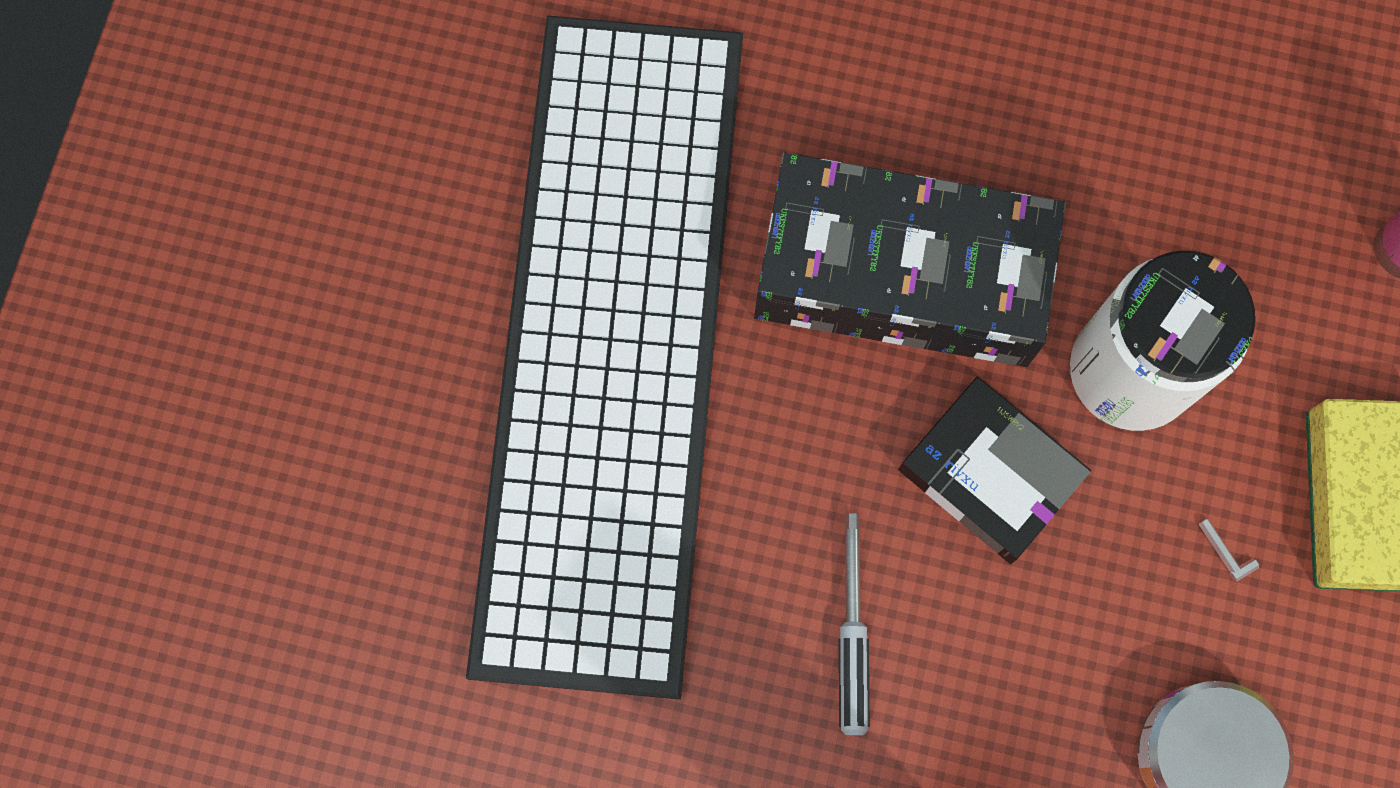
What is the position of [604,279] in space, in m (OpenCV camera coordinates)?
(-0.060, -0.073, 1.101)

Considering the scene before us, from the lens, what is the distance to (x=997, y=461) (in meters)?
1.063

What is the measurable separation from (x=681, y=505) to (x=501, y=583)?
119 mm

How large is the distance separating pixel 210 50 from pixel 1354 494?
2.565 ft

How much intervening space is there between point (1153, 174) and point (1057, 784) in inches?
15.61

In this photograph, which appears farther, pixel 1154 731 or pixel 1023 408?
pixel 1023 408

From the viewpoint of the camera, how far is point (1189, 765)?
101.3 cm

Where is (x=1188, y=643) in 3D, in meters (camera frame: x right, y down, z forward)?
(0.299, 0.153, 1.064)

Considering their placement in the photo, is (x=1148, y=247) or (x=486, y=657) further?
(x=1148, y=247)

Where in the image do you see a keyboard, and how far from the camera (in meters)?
(608, 361), 1.089 meters

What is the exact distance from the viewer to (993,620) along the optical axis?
106.6 centimetres

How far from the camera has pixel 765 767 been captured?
104.6 centimetres

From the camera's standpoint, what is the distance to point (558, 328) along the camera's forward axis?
3.577ft

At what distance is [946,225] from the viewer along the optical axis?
106.0cm

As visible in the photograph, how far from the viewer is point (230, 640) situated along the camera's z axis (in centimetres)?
106.2

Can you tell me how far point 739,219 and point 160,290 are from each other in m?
0.374

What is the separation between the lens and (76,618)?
41.90 inches

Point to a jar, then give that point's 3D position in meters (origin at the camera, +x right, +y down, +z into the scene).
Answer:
[1162, 340], at (0.258, -0.030, 0.969)
